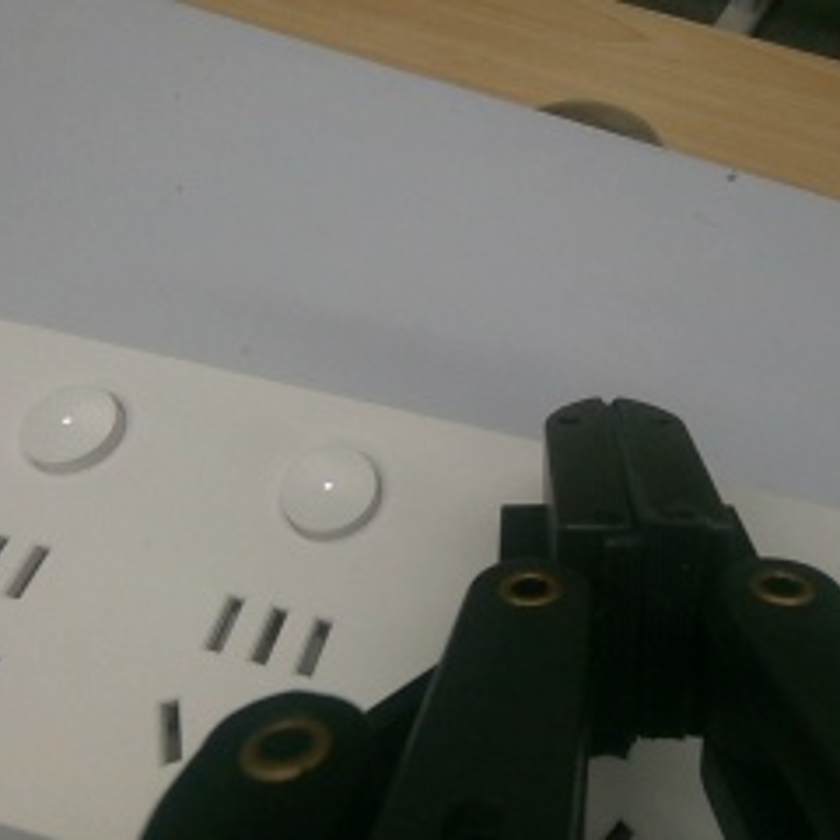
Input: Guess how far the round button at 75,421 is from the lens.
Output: It's about 11.1 cm away.
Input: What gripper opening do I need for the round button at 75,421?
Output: Something like 1.4 cm.
